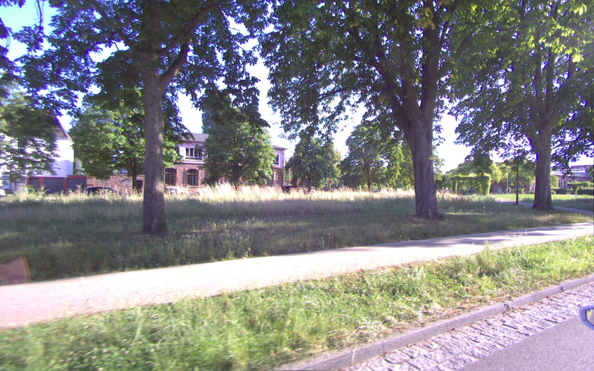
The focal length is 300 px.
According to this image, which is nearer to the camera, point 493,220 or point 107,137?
point 493,220

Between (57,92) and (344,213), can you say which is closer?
(57,92)

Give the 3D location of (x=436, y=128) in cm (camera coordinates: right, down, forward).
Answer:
(741, -310, 1646)

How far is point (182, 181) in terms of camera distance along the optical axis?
4350cm

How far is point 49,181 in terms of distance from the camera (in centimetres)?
4025

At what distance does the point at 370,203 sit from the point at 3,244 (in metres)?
15.9

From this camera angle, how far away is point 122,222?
9155mm

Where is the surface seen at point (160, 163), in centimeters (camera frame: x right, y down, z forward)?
(-336, -57, 735)

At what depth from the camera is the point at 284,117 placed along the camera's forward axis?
10.2 metres

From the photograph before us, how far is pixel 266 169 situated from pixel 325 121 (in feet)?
64.6

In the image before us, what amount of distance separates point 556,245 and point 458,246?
8.14 feet

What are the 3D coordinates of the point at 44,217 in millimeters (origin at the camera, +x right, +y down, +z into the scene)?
(-8137, 913, 9730)

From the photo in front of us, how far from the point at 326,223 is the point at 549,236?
6.50 m

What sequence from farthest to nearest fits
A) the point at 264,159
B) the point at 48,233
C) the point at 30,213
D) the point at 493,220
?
1. the point at 264,159
2. the point at 493,220
3. the point at 30,213
4. the point at 48,233

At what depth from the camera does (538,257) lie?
251 inches

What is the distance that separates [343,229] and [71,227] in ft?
24.2

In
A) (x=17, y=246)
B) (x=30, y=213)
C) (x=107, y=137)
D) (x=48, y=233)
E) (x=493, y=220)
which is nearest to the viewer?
(x=17, y=246)

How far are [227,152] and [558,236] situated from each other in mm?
30238

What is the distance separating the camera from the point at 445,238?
336 inches

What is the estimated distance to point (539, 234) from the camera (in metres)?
9.59

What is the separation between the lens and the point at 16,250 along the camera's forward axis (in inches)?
213

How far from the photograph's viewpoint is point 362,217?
35.6 feet
